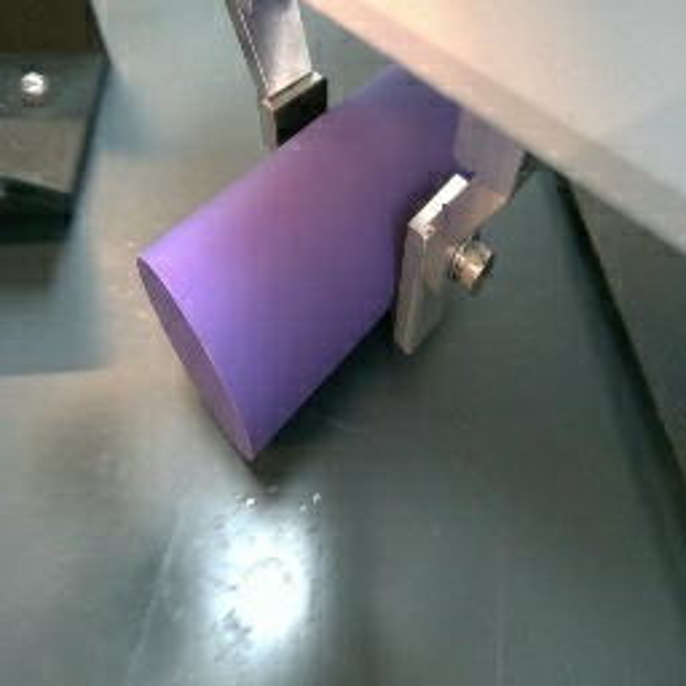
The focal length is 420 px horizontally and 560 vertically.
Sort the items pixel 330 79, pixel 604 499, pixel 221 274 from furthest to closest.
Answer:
pixel 330 79
pixel 604 499
pixel 221 274

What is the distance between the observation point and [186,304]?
10.4 cm

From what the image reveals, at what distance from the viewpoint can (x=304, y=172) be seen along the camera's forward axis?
0.122 meters

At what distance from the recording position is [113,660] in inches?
4.31

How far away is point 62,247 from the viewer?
0.161 metres

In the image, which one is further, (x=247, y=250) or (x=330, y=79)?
(x=330, y=79)

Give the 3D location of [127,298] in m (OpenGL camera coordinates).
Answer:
(-0.077, 0.012, -0.153)

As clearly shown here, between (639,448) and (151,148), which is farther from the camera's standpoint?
(151,148)

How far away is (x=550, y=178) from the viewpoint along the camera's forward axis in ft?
0.608

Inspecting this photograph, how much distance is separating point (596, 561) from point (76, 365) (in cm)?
17.3

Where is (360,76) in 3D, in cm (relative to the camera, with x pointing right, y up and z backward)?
(1.3, 10.0, -20.9)

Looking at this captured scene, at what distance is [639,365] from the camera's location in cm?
14.1

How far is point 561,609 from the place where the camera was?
0.118 m

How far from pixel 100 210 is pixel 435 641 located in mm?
169

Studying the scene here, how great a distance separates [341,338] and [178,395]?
0.057m

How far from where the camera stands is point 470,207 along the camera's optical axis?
0.113 meters

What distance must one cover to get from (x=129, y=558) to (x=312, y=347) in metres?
0.070

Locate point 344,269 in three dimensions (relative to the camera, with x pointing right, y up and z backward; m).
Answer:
(0.003, 0.016, -0.121)

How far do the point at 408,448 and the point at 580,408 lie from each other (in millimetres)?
61

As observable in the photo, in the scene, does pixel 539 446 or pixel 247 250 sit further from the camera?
pixel 539 446

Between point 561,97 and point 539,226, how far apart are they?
0.405 ft

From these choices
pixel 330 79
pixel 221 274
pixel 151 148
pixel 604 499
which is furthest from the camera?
pixel 330 79

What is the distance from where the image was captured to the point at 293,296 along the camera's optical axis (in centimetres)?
11.3
